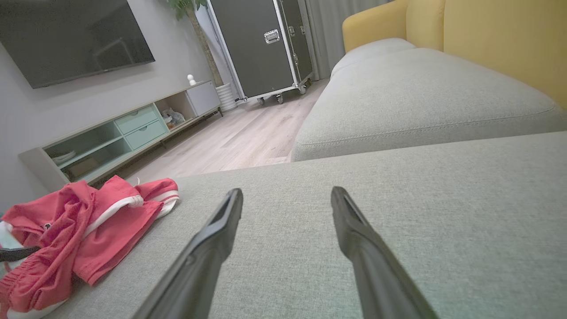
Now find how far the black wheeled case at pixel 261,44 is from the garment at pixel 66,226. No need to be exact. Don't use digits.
Two hundred fifty-one centimetres

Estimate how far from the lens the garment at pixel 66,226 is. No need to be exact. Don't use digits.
Twenty-five centimetres

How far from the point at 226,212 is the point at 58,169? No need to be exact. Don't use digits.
One hundred ninety-nine centimetres

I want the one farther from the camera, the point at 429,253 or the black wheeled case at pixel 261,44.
The black wheeled case at pixel 261,44

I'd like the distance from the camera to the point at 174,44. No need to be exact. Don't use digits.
Two hundred seventy-four centimetres

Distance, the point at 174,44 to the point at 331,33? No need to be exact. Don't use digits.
Two hundred eight centimetres

